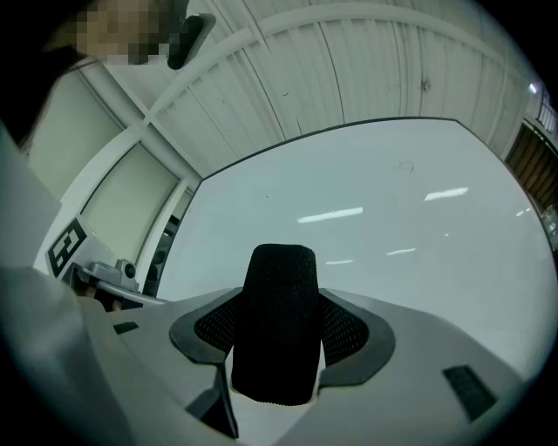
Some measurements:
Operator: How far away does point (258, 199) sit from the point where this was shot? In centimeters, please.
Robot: 32.5 cm
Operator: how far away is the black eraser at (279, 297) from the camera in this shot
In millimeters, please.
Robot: 87 mm
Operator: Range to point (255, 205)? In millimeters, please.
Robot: 317 mm
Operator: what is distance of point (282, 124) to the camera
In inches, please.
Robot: 48.4 in
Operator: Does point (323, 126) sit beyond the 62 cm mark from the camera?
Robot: Yes
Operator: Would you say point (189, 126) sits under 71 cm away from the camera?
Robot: No
